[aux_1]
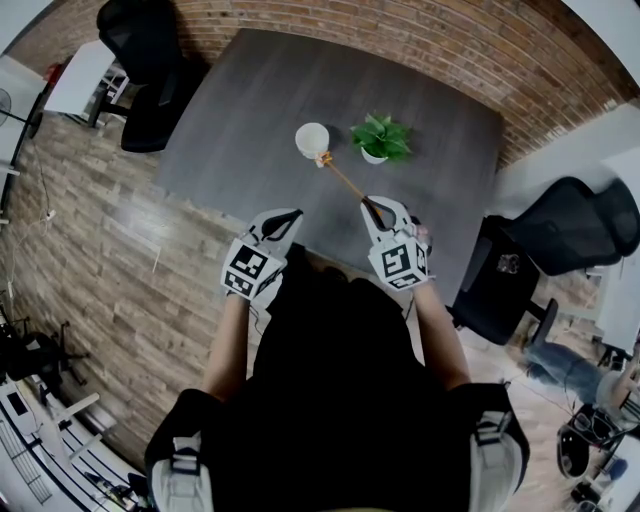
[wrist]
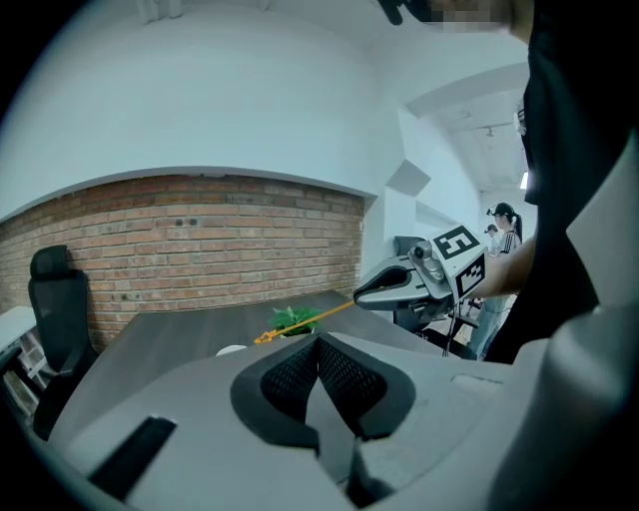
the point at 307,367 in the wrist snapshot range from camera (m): 0.086
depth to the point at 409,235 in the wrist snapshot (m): 1.051
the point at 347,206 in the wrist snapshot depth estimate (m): 0.990
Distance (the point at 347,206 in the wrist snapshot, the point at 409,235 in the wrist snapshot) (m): 0.533
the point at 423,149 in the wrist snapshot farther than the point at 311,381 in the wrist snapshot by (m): 0.755
